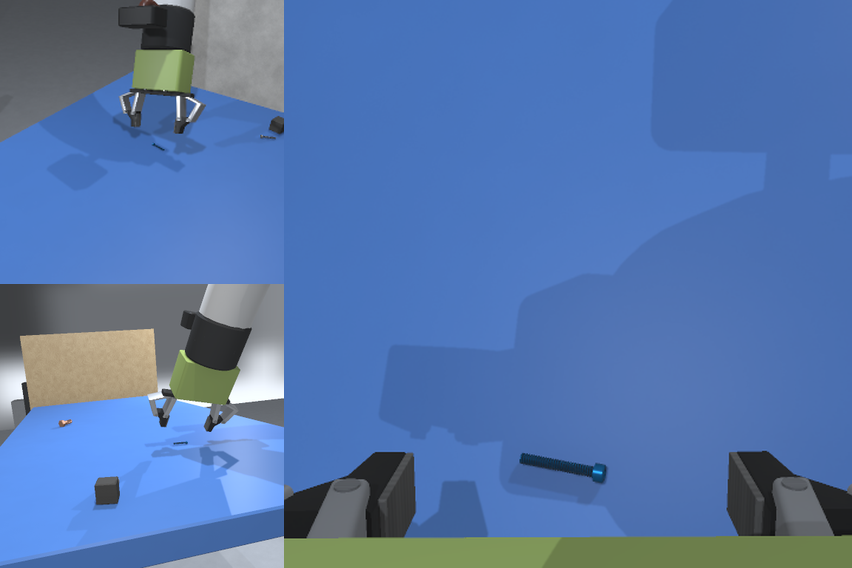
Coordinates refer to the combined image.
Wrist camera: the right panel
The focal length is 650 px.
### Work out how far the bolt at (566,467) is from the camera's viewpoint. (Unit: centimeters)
16.7

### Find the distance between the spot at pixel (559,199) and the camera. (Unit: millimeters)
192

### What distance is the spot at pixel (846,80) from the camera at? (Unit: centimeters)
18.3

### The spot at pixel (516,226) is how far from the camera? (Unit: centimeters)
19.3

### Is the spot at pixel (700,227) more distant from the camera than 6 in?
yes

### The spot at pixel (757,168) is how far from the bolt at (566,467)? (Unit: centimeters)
9.6

